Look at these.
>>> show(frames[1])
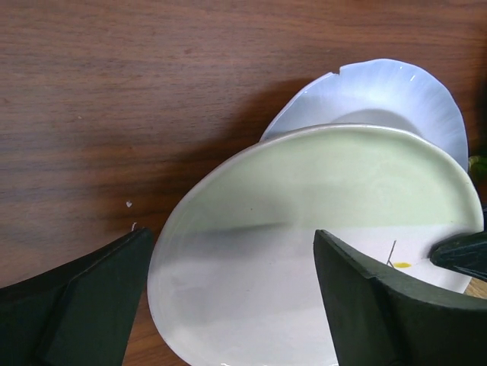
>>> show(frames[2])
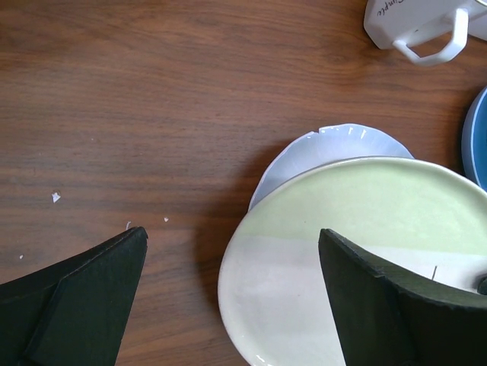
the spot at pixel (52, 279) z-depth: 8.2cm
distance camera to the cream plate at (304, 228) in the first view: 17.4cm
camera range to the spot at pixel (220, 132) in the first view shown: 20.9cm
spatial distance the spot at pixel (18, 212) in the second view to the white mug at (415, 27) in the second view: 37.9cm
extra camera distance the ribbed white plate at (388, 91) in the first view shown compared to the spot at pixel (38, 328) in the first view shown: 13.0cm
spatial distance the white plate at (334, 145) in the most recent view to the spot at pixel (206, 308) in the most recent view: 18.8cm
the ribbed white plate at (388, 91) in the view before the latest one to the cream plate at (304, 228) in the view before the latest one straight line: 11.0cm
